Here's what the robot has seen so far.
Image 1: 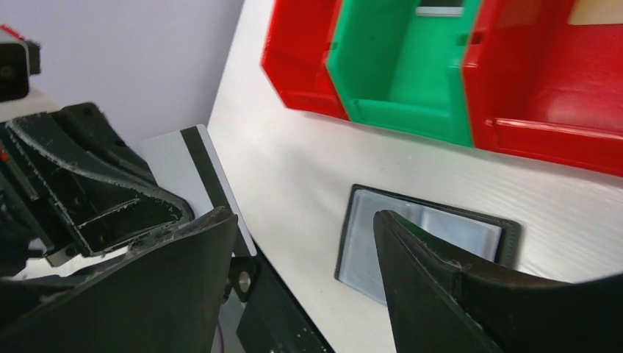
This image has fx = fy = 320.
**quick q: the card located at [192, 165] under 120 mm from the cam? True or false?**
False

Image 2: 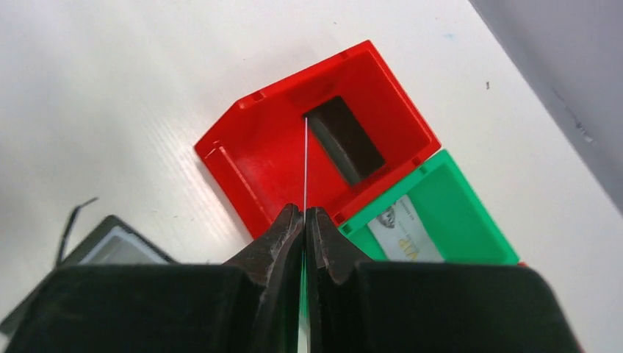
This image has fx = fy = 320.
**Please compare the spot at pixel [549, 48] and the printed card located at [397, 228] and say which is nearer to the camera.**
The printed card located at [397, 228]

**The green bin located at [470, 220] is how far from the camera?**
~287 mm

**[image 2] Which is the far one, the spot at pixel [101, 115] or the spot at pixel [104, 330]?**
The spot at pixel [101, 115]

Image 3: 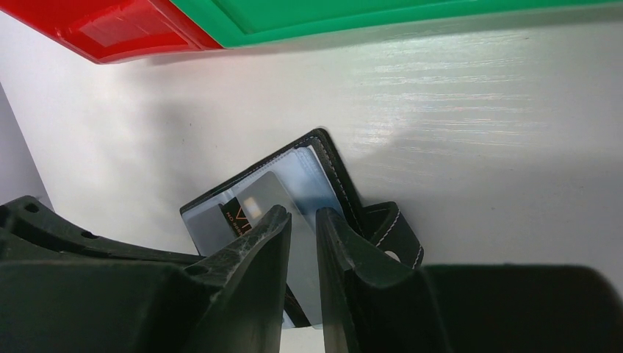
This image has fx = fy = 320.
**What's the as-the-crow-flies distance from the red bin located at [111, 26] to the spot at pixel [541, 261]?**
~202 mm

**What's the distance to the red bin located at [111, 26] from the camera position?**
~145 mm

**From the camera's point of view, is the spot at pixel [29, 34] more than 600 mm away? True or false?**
False

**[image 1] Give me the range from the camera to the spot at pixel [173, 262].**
~83 mm

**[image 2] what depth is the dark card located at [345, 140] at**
~338 mm

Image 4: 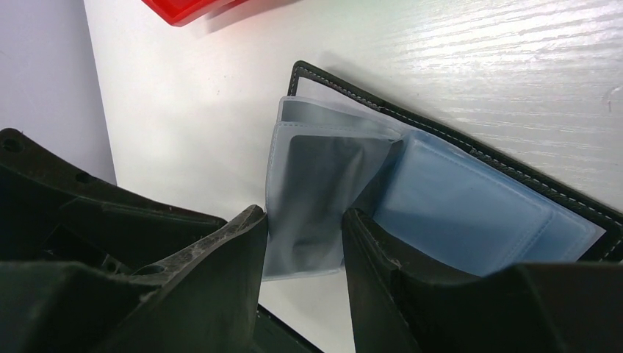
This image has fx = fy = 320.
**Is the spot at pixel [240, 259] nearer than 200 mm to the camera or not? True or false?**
True

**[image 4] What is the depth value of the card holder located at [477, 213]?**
~129 mm

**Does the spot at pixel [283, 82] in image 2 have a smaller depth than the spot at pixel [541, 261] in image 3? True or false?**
False

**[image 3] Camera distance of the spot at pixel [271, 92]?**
~158 mm

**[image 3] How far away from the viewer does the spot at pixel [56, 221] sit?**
~176 mm

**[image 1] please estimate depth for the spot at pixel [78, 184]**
~211 mm

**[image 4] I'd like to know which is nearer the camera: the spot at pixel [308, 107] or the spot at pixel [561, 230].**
The spot at pixel [561, 230]

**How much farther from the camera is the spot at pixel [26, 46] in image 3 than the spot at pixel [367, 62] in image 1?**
66 mm

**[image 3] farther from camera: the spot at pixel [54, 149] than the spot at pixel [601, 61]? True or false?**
True

